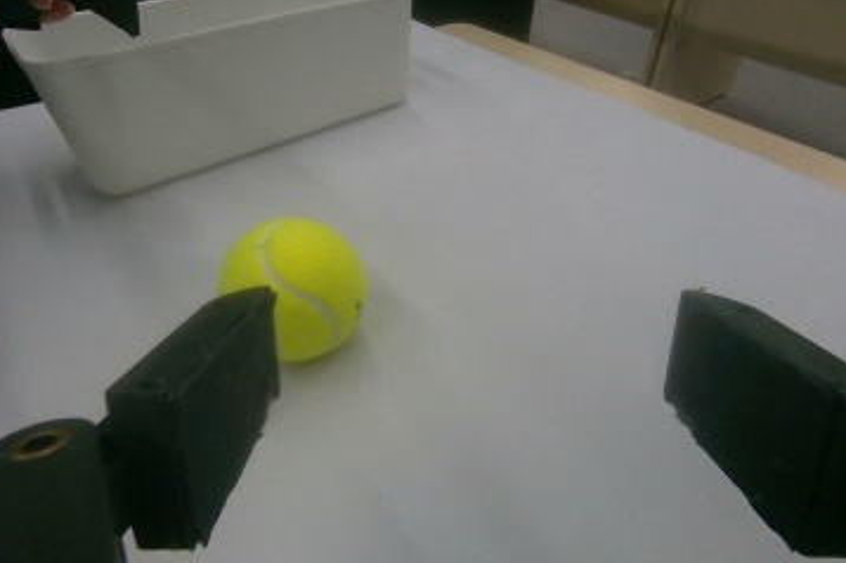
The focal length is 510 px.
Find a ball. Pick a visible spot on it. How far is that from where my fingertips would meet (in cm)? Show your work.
Where the fingertips would meet: pixel (464, 318), depth: about 11.2 cm
Ball: pixel (294, 287), depth: about 20.8 cm
Ahead = object depth - fingertip depth = 20.8 - 11.2 = 9.6 cm
Right of the fingertips: about -6.1 cm
Down from the fingertips: about -0.5 cm
Total distance = sqrt(ahead^2 + right^2 + down^2) = sqrt(9.6^2 + (-6.1)^2 + (-0.5)^2) = 11.4 cm
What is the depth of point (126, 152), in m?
0.335
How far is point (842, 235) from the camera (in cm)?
32.5
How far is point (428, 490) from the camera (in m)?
0.206
